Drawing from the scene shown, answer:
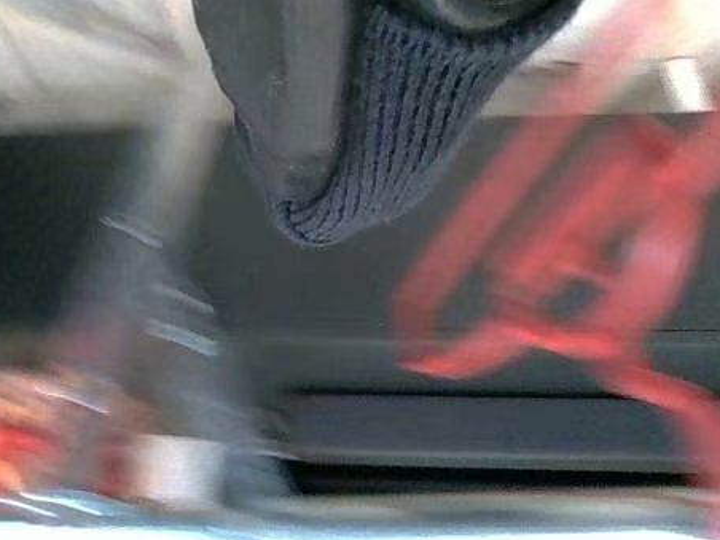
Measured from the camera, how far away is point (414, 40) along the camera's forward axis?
74 millimetres

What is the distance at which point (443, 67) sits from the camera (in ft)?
0.251

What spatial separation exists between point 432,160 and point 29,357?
2.711ft

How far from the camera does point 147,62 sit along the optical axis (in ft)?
3.111

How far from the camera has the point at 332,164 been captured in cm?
7.5

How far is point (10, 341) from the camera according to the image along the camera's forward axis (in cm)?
75.2

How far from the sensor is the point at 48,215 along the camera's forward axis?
800 mm

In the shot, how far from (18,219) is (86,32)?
30.7cm

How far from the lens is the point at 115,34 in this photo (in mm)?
907

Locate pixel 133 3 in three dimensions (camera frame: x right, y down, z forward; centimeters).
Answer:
(-32.3, -37.9, 86.7)

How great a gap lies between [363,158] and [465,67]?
0.016 metres

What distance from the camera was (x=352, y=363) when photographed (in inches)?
29.80

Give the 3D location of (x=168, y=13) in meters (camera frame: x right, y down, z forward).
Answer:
(-0.276, -0.369, 0.880)

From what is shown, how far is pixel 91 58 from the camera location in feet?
3.087

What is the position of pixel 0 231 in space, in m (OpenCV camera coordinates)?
(-0.466, -0.049, 0.794)
